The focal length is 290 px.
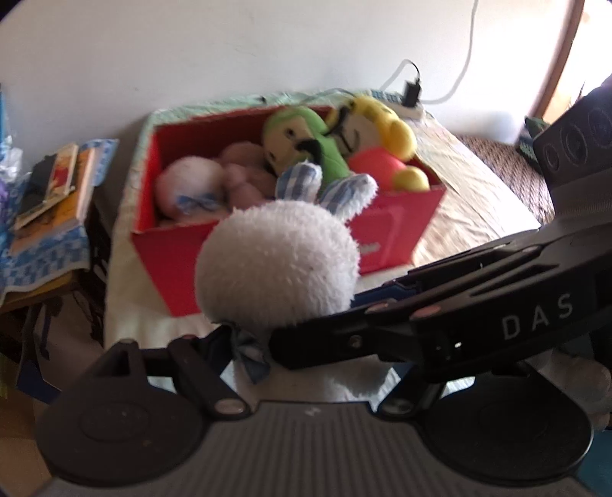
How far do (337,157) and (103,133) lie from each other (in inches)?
27.28

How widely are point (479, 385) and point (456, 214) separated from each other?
0.417 metres

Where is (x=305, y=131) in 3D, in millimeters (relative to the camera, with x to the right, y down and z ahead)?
(-11, -120, 260)

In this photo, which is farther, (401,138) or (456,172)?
(456,172)

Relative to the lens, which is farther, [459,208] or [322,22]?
[322,22]

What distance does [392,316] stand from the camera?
0.081 meters

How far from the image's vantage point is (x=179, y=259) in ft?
0.704

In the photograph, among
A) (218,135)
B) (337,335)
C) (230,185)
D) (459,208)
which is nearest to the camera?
(337,335)

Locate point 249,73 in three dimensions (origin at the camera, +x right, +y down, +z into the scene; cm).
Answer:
(-17.3, -47.2, 62.1)

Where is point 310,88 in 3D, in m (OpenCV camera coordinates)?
(-0.019, -0.467, 0.709)

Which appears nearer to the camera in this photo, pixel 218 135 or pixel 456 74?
pixel 218 135

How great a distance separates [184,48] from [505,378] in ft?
2.544

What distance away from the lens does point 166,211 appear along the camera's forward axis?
0.250m

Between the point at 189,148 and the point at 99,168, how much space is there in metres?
0.308

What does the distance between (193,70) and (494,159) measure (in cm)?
104.6

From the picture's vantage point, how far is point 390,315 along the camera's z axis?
0.081 meters

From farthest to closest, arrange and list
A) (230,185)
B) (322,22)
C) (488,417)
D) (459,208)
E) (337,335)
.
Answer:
(322,22), (459,208), (230,185), (337,335), (488,417)

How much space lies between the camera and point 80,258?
1.019ft

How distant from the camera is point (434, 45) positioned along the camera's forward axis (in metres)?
0.698

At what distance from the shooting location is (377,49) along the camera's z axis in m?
0.676

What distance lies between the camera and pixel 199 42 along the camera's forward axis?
0.500m

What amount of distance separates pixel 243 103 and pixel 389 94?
378 millimetres

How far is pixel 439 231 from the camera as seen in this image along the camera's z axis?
0.394m
